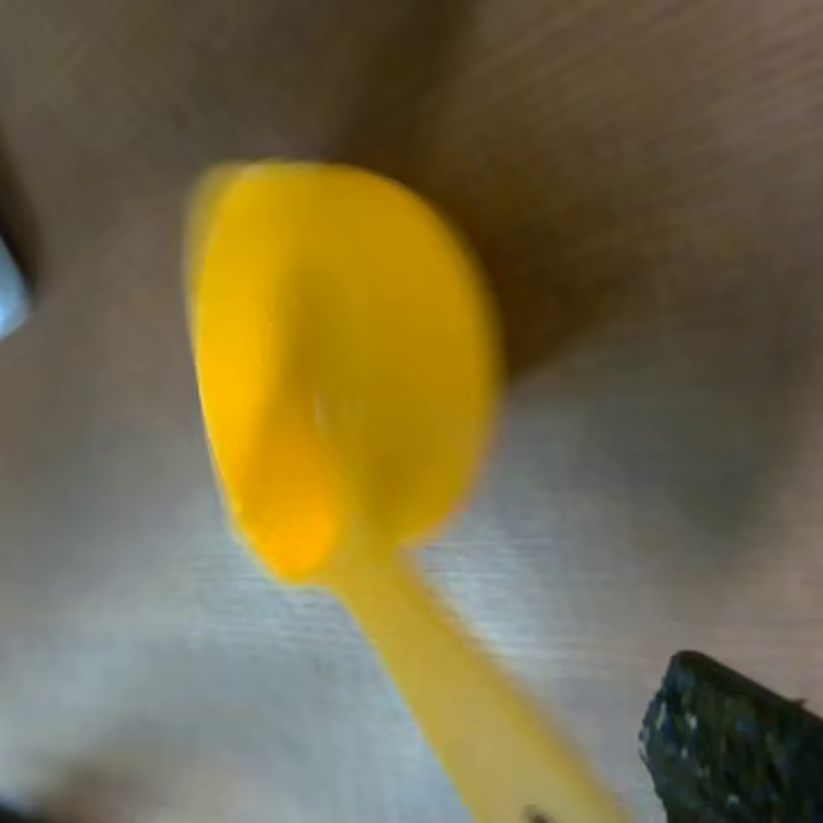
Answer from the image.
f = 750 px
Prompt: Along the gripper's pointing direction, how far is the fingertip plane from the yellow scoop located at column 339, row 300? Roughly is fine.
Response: About 4 centimetres

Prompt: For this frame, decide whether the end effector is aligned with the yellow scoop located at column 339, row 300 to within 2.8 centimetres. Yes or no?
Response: No

